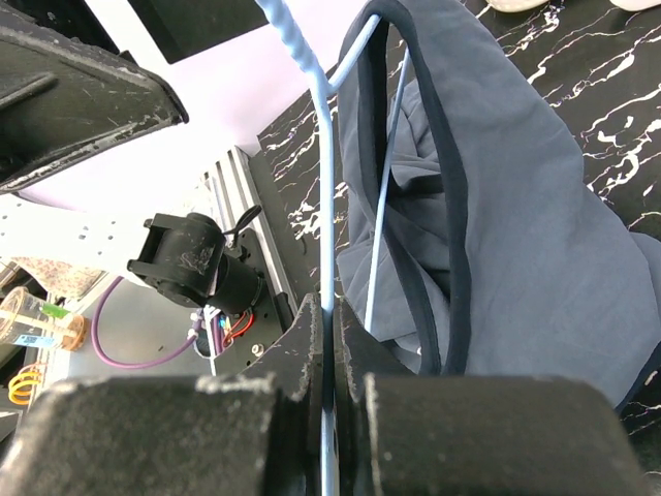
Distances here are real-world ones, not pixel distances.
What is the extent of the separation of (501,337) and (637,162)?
194 mm

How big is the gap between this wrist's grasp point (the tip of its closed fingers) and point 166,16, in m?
0.154

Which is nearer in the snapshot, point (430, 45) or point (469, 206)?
point (430, 45)

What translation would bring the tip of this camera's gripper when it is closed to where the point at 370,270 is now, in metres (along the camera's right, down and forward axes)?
(0.033, -0.004, 0.210)

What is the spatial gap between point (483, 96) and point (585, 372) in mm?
174

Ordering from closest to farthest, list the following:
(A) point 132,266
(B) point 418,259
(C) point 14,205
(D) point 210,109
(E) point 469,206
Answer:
(E) point 469,206 < (B) point 418,259 < (A) point 132,266 < (C) point 14,205 < (D) point 210,109

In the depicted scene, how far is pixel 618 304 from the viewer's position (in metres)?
0.233

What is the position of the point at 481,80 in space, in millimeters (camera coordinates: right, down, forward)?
(89, -104, 243)

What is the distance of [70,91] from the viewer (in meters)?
0.125

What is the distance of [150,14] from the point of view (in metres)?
0.188

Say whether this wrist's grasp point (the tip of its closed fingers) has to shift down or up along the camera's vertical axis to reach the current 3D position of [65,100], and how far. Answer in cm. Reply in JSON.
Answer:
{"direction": "up", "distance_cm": 6.8}

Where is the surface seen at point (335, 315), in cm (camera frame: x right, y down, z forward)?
(0.0, 1.9, 11.9)

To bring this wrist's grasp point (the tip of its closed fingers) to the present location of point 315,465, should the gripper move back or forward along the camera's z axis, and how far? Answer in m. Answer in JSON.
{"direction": "back", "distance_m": 0.087}

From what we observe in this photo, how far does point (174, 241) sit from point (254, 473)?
0.395 meters

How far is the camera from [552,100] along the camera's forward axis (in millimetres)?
384

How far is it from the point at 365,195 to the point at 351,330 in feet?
0.493

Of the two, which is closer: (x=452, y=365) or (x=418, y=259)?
(x=452, y=365)

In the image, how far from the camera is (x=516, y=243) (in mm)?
254

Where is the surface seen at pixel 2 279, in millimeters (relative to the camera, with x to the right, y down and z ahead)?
(-918, 75, 1105)

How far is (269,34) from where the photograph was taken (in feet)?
1.913

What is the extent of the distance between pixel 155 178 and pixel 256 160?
0.189m

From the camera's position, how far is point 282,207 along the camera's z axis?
566 millimetres

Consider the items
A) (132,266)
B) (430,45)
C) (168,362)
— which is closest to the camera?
(430,45)

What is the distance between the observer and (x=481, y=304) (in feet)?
0.858

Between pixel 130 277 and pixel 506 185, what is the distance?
1.177 feet

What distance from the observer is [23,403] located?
752 mm

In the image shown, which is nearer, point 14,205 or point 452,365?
point 452,365
